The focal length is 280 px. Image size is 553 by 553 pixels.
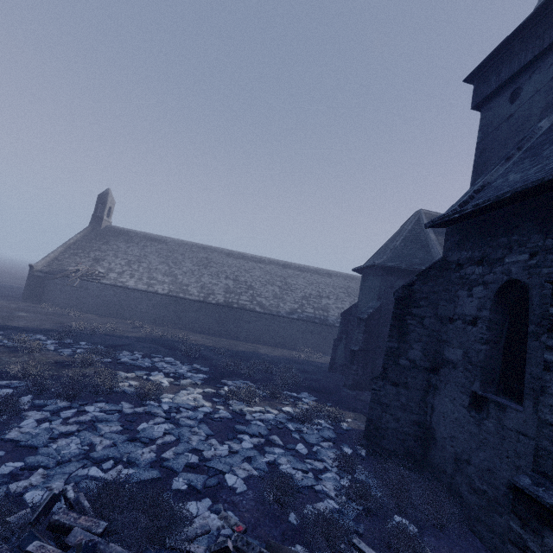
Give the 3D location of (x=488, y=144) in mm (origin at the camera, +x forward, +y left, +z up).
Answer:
(10938, -8391, 5212)

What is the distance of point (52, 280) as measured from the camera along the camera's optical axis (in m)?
24.5

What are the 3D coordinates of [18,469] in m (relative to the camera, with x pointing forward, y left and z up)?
(5.15, 4.80, -3.60)

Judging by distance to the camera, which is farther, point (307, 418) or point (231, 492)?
point (307, 418)

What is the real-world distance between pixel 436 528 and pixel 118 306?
26.2 meters

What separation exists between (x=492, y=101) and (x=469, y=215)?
7.80 m

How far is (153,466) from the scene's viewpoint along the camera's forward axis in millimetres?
6004

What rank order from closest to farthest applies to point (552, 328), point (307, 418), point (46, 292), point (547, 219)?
point (552, 328)
point (547, 219)
point (307, 418)
point (46, 292)

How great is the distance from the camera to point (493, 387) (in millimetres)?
6336

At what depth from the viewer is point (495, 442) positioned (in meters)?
5.69

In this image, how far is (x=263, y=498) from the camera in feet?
18.5

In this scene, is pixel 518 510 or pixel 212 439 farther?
pixel 212 439

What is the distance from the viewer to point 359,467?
277 inches

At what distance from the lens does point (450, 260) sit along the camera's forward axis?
8016mm

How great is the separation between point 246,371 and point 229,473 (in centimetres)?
796

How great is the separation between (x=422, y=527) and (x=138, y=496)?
549cm

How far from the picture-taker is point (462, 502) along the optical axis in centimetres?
615

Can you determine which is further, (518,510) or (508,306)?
(508,306)

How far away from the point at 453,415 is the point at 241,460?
5.34 metres

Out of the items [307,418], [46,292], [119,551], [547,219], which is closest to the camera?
[119,551]

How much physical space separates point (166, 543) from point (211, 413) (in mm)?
4874

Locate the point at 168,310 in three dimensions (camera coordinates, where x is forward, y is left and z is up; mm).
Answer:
(25359, 9946, -3130)

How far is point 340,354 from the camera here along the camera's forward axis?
18844mm
